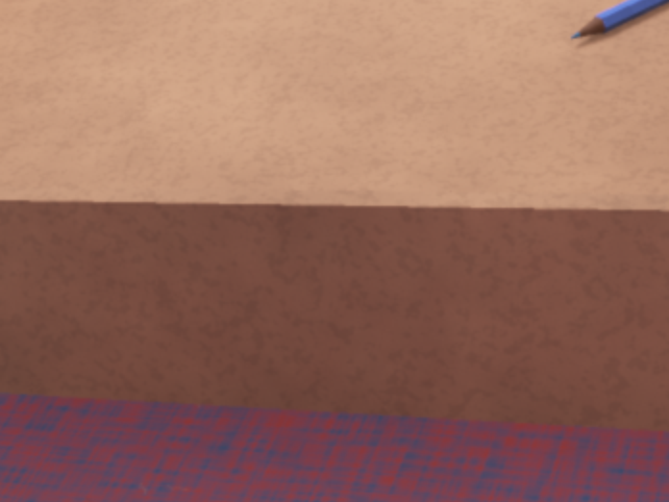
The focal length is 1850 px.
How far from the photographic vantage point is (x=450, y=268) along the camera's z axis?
532 millimetres

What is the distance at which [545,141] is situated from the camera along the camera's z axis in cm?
69.3

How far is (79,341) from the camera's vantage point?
0.586 meters

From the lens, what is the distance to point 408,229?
0.528 meters

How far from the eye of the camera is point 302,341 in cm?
56.1

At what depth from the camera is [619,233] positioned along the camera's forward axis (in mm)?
510

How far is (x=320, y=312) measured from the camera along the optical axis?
553mm

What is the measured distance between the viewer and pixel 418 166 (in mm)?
691

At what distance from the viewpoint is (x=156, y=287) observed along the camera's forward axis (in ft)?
1.854
